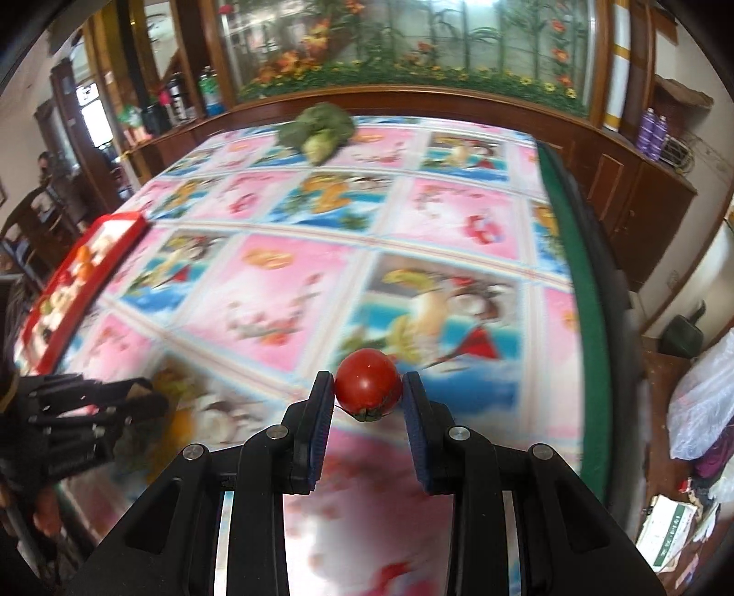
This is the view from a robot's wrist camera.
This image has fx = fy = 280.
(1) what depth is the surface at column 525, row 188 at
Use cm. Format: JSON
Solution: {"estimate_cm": 29.7}
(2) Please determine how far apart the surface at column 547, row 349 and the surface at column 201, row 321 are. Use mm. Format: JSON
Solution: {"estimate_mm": 271}
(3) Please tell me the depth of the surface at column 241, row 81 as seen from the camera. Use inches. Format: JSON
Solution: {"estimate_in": 41.0}
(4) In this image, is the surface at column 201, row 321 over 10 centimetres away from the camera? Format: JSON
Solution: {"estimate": true}
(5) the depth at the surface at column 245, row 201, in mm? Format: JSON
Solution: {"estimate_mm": 326}
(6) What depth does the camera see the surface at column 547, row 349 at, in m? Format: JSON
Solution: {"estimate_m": 0.167}
